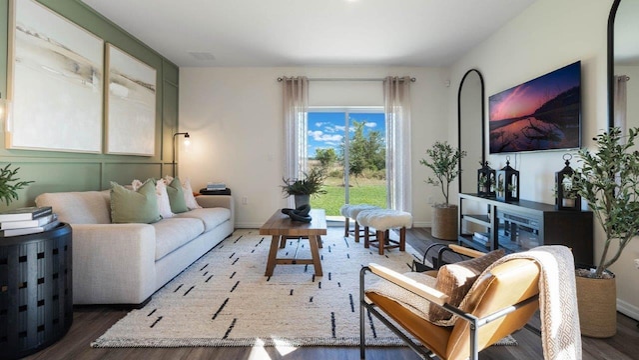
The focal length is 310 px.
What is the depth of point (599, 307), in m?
1.89
